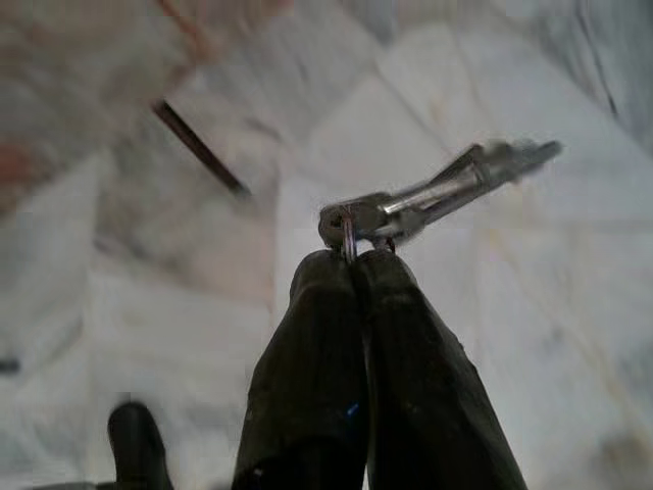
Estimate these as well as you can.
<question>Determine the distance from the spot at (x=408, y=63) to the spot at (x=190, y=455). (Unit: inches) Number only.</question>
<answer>29.7</answer>
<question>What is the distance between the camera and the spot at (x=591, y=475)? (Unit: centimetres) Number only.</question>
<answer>62.7</answer>
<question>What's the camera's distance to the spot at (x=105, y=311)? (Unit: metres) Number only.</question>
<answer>0.688</answer>
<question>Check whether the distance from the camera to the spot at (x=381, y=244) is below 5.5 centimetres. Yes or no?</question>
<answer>no</answer>
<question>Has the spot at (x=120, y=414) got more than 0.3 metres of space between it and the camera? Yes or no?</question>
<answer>yes</answer>
